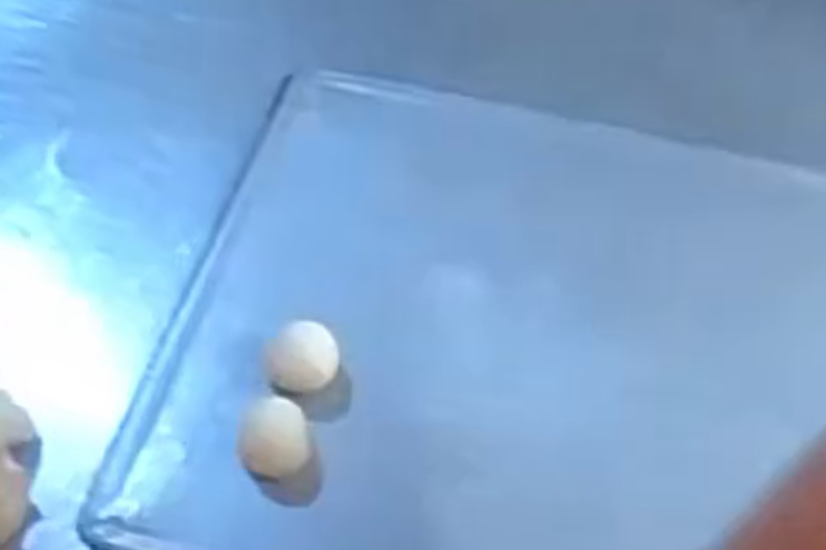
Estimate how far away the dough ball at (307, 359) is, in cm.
62.9
